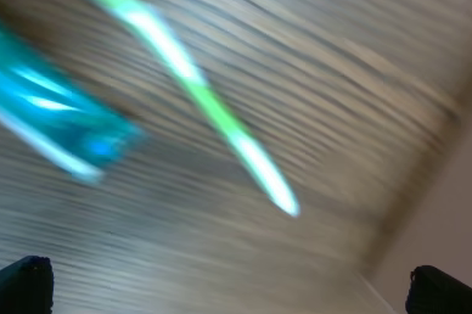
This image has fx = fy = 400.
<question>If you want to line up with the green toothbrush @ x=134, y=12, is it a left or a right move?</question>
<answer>left</answer>
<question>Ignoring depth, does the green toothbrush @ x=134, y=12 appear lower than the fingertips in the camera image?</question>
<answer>no</answer>
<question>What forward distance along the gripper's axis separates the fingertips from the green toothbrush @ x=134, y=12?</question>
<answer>78 millimetres</answer>
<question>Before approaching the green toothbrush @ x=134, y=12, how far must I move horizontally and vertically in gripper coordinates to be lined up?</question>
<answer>left by 34 millimetres, up by 51 millimetres</answer>
